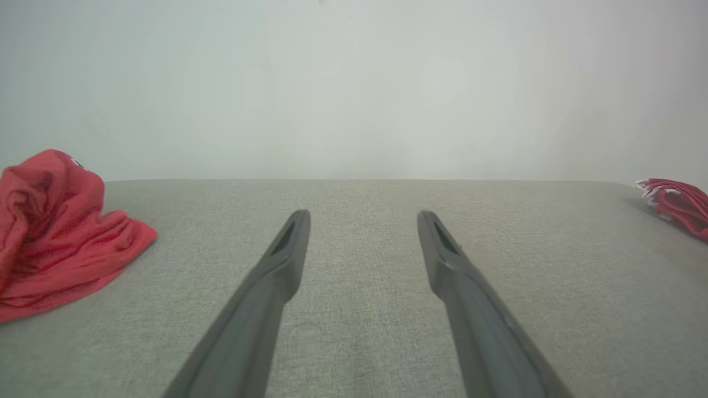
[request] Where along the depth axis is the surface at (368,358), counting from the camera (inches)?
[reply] 7 inches
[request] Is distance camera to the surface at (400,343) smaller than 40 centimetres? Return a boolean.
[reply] true
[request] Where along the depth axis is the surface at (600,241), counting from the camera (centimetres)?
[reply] 30 centimetres
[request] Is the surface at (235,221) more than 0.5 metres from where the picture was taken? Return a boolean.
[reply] false
